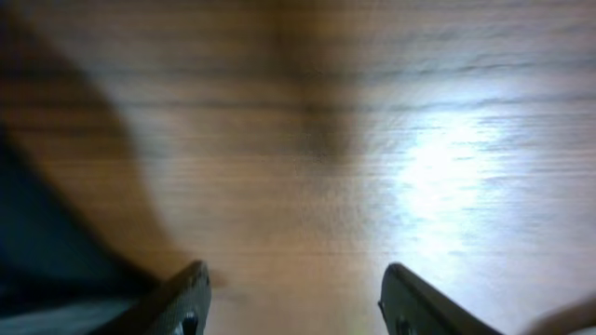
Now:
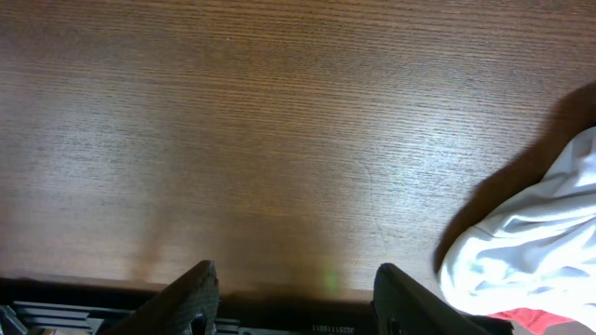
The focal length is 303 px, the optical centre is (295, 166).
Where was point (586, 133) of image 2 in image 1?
out of view
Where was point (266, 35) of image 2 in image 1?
[225, 203]
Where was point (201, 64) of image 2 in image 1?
[147, 235]
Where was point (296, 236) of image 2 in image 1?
out of view
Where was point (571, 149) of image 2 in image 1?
out of view
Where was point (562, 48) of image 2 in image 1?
out of view
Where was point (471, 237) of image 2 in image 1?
out of view
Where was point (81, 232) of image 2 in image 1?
out of view
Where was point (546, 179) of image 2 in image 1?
out of view
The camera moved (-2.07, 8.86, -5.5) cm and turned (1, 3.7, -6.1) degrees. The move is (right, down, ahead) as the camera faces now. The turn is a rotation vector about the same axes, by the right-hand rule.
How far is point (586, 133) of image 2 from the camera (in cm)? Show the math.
Same point in image 1: out of view, so can't triangulate
Depth by eye ≈ 18.4 cm
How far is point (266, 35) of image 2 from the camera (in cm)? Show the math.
Same point in image 1: (225, 203)
Lens distortion: small
Without the rotation = (225, 203) rotated by (-1, -3.7, 6.1) degrees = (200, 200)
Disparity in y = 200 - 35 = 165 px
Pixels from centre = 200 - 166 = 34 px
Depth = (focal length * move down - pixels from centre * move ahead) / disparity = (303 * 8.86 - 34 * (-5.5)) / 165 = (2684.58 - (-187)) / 165 = 2871.58 / 165 = 17.4 cm
